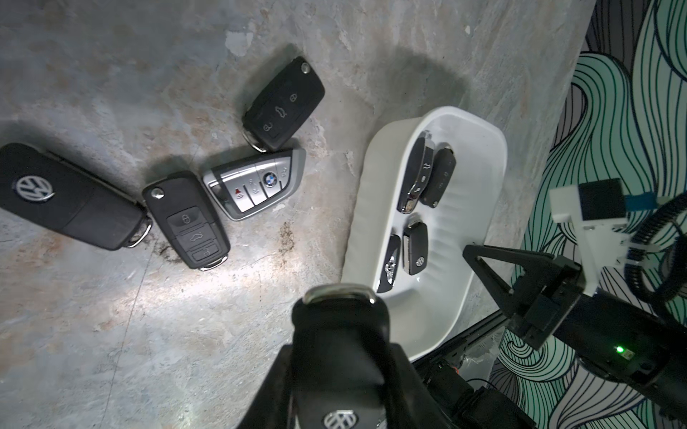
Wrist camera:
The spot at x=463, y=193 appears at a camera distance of 0.29 metres.
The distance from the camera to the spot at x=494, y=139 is 0.23 metres.
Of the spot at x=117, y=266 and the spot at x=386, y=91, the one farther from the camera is the spot at x=386, y=91.
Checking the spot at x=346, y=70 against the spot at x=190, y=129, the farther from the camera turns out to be the spot at x=346, y=70.
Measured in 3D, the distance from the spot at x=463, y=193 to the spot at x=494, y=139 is 0.07 metres.
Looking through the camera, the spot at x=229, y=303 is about 0.21 metres away.
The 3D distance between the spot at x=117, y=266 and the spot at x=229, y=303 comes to 0.08 metres.
